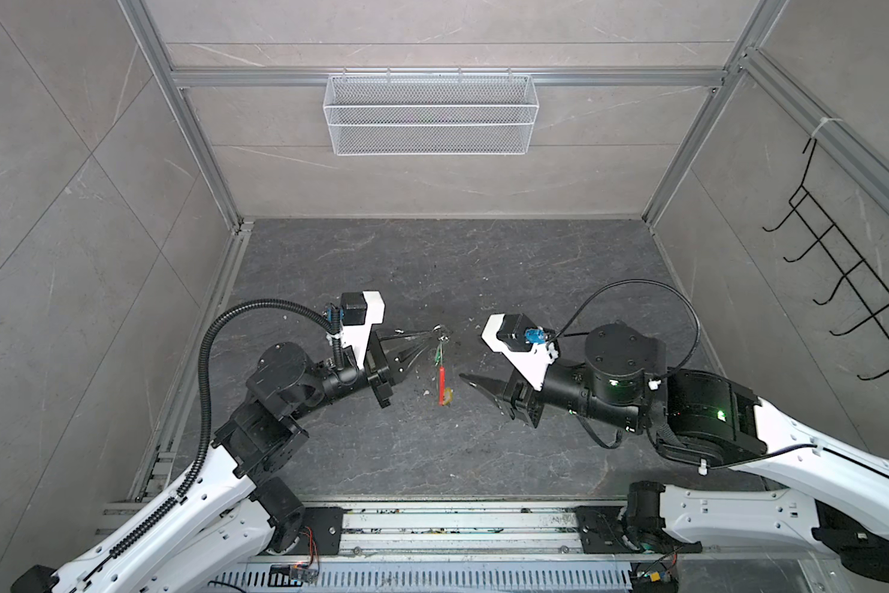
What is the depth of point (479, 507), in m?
0.783
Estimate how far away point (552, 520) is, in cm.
76.5
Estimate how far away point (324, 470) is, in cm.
82.0
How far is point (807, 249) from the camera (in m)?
0.766
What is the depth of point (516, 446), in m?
0.847
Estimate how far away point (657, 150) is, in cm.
110.2
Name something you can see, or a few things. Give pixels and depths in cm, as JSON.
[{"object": "aluminium base rail", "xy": [371, 529], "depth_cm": 76.5}, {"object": "black wire hook rack", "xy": [831, 241], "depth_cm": 73.4}]
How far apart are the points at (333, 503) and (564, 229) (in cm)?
86.6
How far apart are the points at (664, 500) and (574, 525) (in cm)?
18.5
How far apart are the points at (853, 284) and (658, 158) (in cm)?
51.9
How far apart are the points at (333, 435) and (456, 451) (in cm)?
24.2
